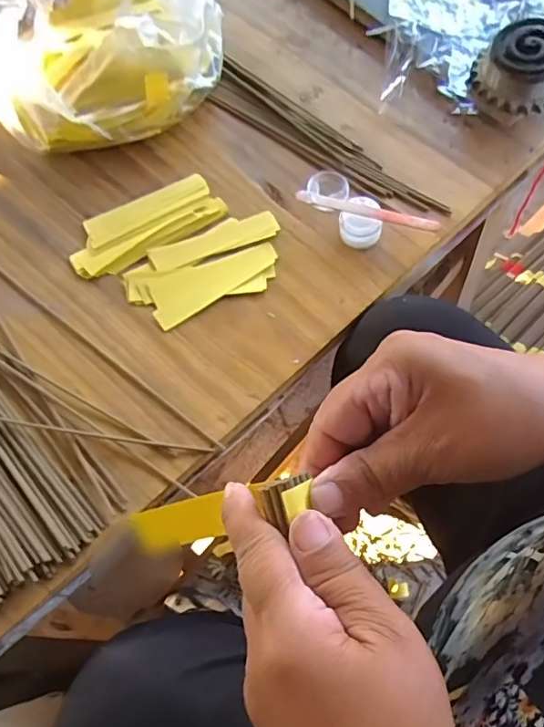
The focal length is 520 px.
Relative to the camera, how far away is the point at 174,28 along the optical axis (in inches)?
19.89

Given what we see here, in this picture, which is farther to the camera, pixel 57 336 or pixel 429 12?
pixel 429 12

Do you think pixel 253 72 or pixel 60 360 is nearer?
pixel 60 360

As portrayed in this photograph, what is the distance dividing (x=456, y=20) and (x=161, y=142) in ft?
0.998

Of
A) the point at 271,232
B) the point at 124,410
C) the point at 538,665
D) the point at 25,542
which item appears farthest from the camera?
the point at 271,232

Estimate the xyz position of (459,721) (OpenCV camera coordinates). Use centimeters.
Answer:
(7.5, 14.3, 17.6)

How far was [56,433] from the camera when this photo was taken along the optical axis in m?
0.413

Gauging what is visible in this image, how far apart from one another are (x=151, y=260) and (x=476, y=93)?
33.6 centimetres

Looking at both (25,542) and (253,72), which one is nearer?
(25,542)

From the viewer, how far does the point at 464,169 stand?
50.0 cm

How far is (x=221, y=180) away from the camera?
52.5cm

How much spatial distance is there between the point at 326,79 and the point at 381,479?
49.8 cm

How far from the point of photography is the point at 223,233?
0.495 m

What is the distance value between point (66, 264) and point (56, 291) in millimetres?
28

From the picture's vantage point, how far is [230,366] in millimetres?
437

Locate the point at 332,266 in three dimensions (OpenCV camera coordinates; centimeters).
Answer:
(5.5, -7.9, 46.9)

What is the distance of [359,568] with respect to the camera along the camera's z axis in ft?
0.560

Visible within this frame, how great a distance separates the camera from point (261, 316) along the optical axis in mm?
457

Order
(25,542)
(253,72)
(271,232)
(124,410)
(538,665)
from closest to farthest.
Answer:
(538,665) < (25,542) < (124,410) < (271,232) < (253,72)

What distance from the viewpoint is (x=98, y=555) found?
14.68 inches

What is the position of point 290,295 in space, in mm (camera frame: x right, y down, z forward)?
(19, -54, 462)

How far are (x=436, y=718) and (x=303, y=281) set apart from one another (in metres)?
0.372

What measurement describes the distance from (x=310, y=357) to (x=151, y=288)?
0.482 ft
